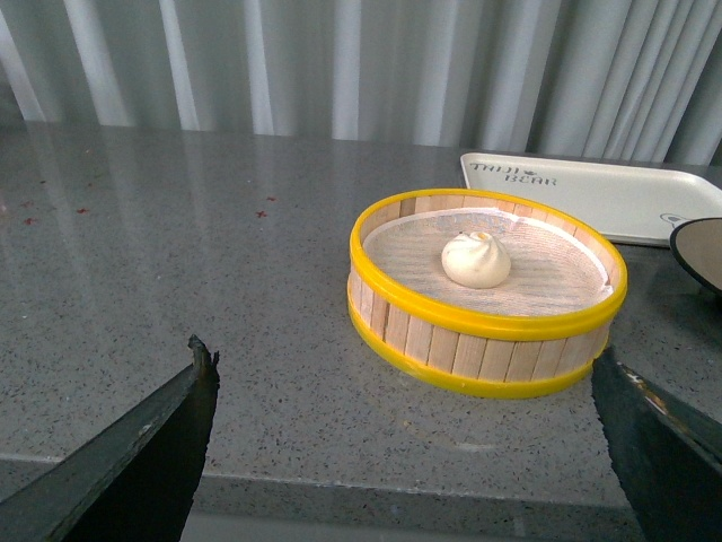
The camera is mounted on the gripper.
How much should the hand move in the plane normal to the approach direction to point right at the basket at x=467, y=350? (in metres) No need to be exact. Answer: right 0.06 metres, down 0.12 metres
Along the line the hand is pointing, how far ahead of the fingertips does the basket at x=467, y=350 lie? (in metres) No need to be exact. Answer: about 0.15 metres
